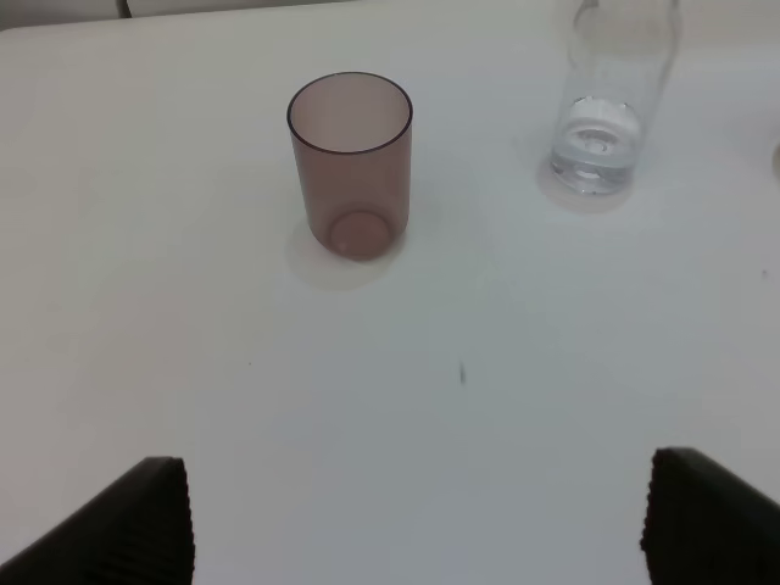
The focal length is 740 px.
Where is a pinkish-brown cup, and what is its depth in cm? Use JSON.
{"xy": [351, 165], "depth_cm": 40.6}
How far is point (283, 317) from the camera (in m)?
0.45
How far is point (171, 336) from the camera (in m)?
0.43
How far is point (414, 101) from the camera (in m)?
0.58
